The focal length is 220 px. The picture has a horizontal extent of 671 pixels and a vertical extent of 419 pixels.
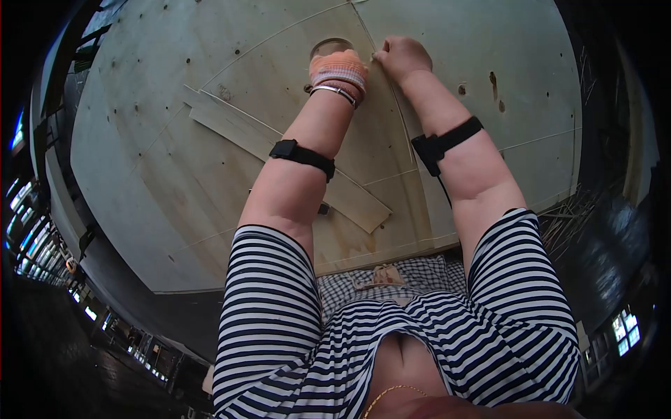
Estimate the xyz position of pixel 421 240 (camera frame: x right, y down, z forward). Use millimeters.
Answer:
(225, 65, 545)

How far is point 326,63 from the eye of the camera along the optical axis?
0.27m

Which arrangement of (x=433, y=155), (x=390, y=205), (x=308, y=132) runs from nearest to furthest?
1. (x=308, y=132)
2. (x=433, y=155)
3. (x=390, y=205)

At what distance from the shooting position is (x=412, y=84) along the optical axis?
25.3 cm

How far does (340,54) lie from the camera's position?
0.900ft

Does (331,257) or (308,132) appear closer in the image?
(308,132)

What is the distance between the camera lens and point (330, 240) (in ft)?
1.92

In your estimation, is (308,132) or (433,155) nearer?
(308,132)

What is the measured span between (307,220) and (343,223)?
287 millimetres

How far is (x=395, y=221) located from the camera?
1.716 ft

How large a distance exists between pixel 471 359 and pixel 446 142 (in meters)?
0.25

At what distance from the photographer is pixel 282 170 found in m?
0.23

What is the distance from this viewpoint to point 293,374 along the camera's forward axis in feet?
0.47

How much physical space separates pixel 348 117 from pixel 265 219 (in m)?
0.17

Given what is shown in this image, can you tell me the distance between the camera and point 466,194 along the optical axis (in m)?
0.23

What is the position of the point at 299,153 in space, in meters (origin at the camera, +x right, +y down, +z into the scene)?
(-0.046, -0.074, 0.246)

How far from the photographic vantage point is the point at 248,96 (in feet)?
1.24

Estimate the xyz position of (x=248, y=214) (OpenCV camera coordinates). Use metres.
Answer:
(-0.104, -0.002, 0.235)

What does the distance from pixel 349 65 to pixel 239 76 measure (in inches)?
9.87

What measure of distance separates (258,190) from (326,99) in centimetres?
14.8

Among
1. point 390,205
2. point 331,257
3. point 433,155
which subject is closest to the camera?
point 433,155

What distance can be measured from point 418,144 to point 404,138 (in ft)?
0.35

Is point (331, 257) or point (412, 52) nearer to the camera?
point (412, 52)
